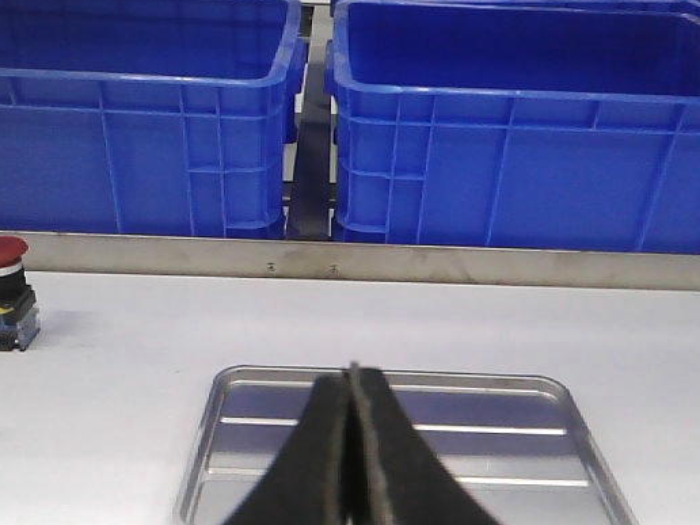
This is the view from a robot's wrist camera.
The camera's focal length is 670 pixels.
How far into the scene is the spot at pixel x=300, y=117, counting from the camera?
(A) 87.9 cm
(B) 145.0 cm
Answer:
(A) 87.9 cm
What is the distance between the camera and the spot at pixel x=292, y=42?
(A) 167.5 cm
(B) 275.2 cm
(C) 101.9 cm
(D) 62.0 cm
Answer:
(D) 62.0 cm
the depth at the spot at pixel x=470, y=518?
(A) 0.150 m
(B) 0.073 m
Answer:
(B) 0.073 m
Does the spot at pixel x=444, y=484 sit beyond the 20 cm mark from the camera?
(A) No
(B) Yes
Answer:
(A) No
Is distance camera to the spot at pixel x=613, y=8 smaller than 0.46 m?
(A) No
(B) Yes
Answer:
(A) No
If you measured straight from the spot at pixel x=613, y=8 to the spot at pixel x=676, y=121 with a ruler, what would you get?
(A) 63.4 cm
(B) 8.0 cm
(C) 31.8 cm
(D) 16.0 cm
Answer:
(C) 31.8 cm
